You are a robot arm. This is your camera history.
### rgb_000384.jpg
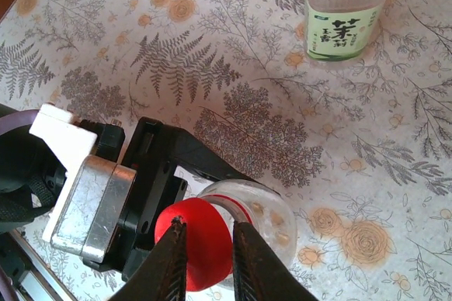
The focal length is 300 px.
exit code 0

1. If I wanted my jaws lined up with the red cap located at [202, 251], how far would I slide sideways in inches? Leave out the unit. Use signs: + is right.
-0.1
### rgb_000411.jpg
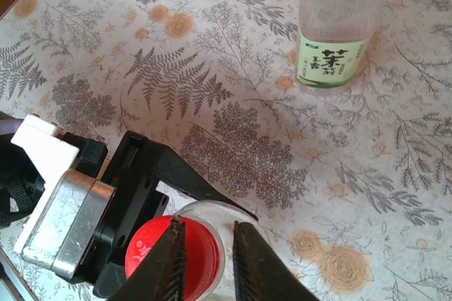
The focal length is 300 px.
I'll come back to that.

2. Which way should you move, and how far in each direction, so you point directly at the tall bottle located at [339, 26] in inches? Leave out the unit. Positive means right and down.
(+3.9, -1.7)
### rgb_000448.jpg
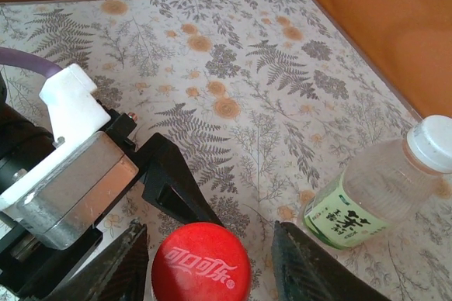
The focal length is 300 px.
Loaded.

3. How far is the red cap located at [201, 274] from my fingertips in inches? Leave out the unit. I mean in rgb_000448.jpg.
0.5
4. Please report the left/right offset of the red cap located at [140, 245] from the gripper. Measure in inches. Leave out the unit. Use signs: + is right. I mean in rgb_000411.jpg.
-1.0
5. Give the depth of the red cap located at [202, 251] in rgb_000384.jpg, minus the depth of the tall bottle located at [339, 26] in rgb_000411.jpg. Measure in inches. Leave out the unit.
-5.1
